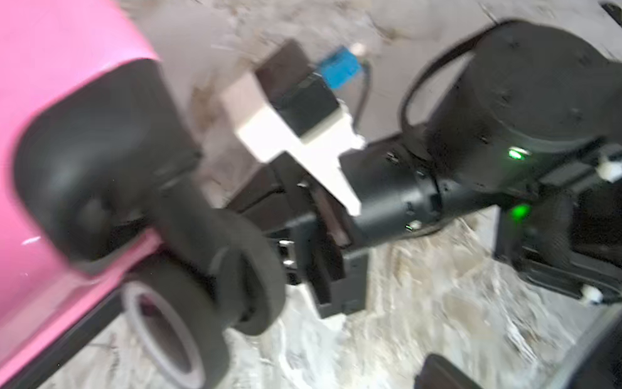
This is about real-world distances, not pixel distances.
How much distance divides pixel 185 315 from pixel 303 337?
0.258 m

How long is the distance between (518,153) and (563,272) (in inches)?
3.87

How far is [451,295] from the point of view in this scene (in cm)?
45.5

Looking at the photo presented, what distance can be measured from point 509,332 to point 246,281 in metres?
0.372

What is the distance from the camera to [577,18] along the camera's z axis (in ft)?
1.964

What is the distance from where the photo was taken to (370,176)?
0.852ft

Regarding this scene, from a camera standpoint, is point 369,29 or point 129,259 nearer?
point 129,259

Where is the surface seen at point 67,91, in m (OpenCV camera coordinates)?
(-0.081, -0.031, 0.124)

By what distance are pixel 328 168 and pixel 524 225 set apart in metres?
0.120

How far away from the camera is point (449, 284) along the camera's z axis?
457 millimetres

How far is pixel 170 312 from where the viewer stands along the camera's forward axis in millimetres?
149

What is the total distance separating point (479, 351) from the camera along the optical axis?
454 mm

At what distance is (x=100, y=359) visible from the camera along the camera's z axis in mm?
328

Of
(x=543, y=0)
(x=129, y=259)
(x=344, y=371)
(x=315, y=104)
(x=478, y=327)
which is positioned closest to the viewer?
(x=129, y=259)

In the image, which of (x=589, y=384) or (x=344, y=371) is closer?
(x=344, y=371)

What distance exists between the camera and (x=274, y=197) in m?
0.248

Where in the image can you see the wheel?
[176,334]

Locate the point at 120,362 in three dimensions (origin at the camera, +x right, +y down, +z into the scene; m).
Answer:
(-0.154, 0.127, 0.333)
